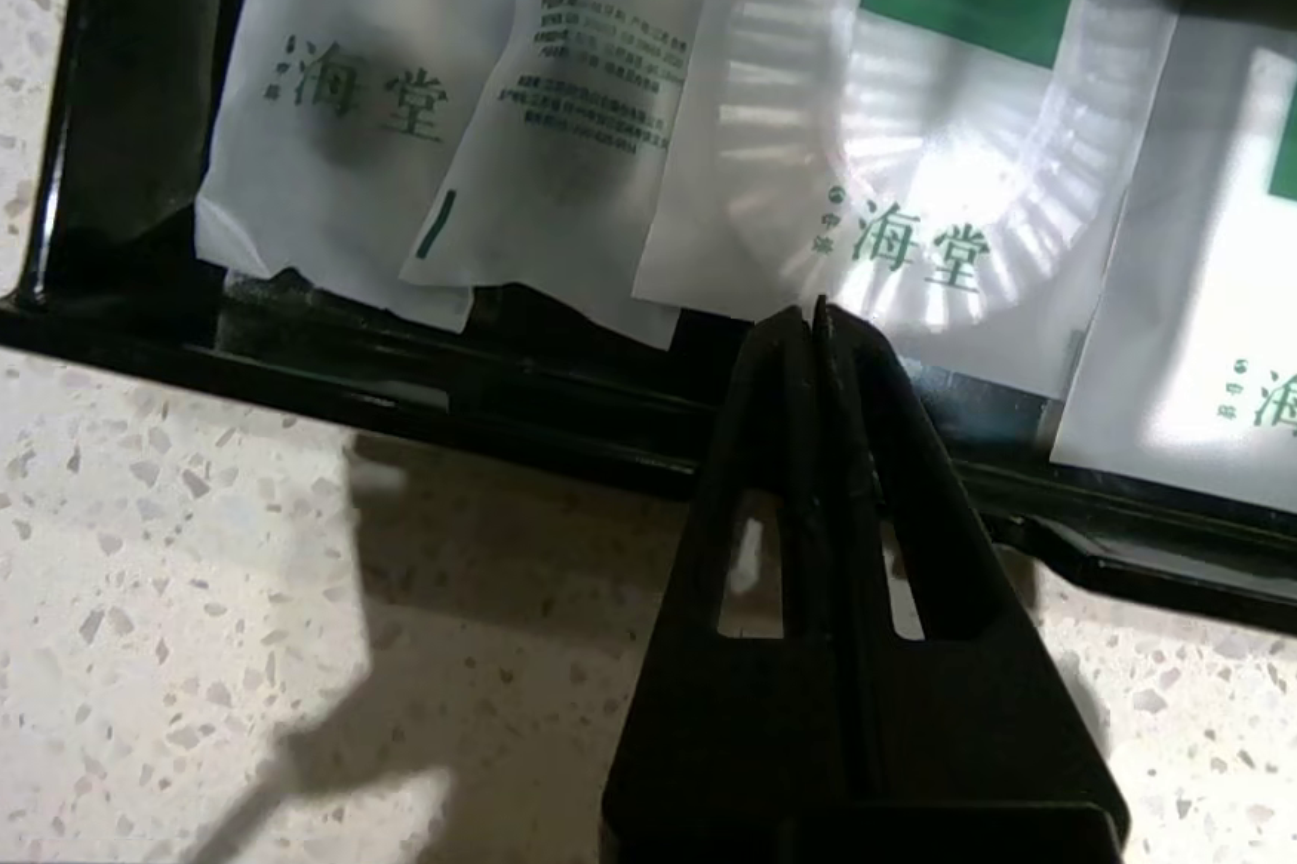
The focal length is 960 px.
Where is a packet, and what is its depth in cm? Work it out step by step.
Location: (378, 2)
Opposite edges: (233, 51), (480, 86)
Span in the image = √((480 - 233)² + (86 - 51)²) = 249 px
Actual span ≈ 3.4 cm
Depth = focal length × actual span / span in the image = 960 × 3.4 / 249 = 13.1 cm
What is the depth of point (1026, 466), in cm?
14.8
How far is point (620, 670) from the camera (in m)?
0.166
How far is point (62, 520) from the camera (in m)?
0.159
